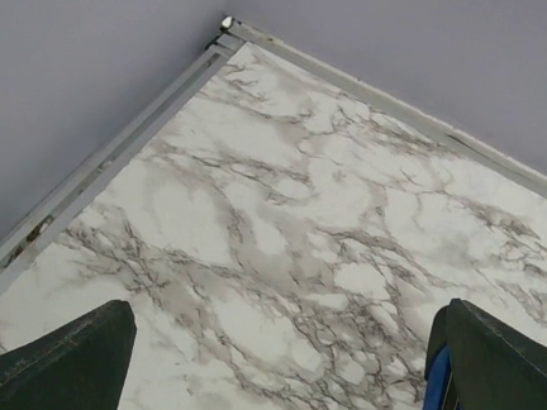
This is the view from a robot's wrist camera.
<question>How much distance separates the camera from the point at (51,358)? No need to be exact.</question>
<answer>10 cm</answer>
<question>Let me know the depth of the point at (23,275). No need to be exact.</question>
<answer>48 cm</answer>
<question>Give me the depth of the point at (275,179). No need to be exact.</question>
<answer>60 cm</answer>
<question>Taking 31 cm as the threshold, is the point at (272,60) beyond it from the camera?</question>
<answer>yes</answer>
